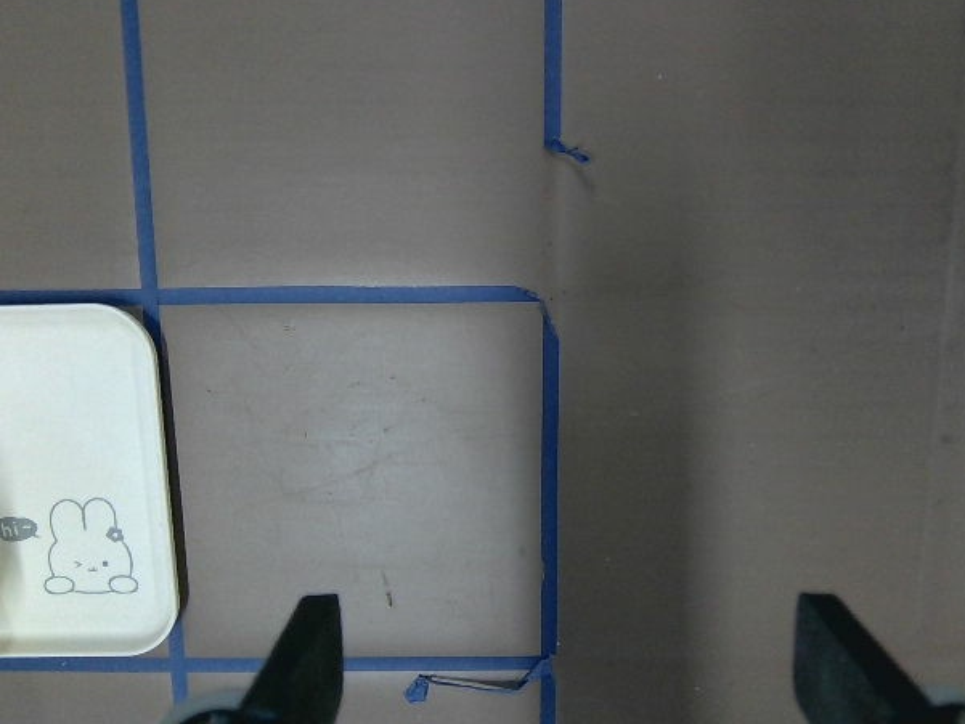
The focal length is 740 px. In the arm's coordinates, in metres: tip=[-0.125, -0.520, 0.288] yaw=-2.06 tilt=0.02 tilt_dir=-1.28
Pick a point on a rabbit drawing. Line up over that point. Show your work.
Rabbit drawing: pixel (85, 545)
Where the gripper would land: (536, 386)
Gap right in the image: about -0.287 m
Gap up in the image: about -0.095 m
Image right, in the arm's axes = (cos(yaw), sin(yaw)) = (cos(-2.06), sin(-2.06)) = (-0.470, -0.883)
Image up, in the arm's axes = (-sin(yaw), cos(yaw)) = (0.883, -0.470)
Move = gap right * image right + gap up * image up = -0.287 * (-0.470, -0.883) + (-0.095) * (0.883, -0.470) = (0.051, 0.298) m
Target = tip + move = (-0.125, -0.520) + (0.051, 0.298) = (-0.074, -0.222) m
Distance to move = sqrt(0.051^2 + 0.298^2) = 0.302 m
Lined up already (within 0.02 m)? 0.302 >= 0.02, so no
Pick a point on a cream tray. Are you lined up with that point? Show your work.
Cream tray: pixel (82, 419)
Where the gripper would land: (536, 386)
Gap right in the image: about -0.280 m
Gap up in the image: about -0.014 m
Image right, in the arm's axes = (cos(yaw), sin(yaw)) = (cos(-2.06), sin(-2.06)) = (-0.470, -0.883)
Image up, in the arm's axes = (-sin(yaw), cos(yaw)) = (0.883, -0.470)
Move = gap right * image right + gap up * image up = -0.280 * (-0.470, -0.883) + (-0.014) * (0.883, -0.470) = (0.119, 0.254) m
Target = tip + move = (-0.125, -0.520) + (0.119, 0.254) = (-0.006, -0.266) m
Distance to move = sqrt(0.119^2 + 0.254^2) = 0.280 m
Lined up (within 0.02 m)? 0.280 >= 0.02, so no
